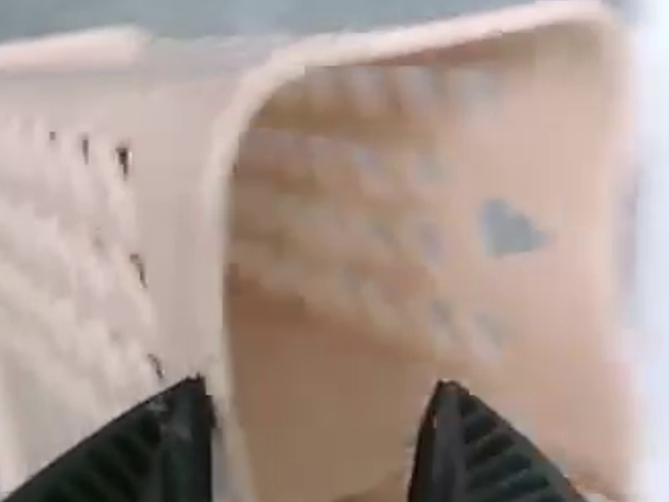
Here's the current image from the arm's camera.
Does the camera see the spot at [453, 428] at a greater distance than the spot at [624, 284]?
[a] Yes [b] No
[b]

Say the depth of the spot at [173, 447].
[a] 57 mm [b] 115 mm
[b]

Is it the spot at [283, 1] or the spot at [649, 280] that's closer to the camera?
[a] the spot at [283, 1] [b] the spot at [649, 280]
[a]

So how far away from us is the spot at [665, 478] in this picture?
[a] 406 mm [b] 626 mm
[a]

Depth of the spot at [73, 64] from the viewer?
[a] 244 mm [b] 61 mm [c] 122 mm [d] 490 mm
[a]

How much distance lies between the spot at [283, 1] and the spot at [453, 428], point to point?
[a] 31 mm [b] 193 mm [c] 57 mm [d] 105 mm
[b]

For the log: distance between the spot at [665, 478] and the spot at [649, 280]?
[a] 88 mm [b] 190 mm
[a]

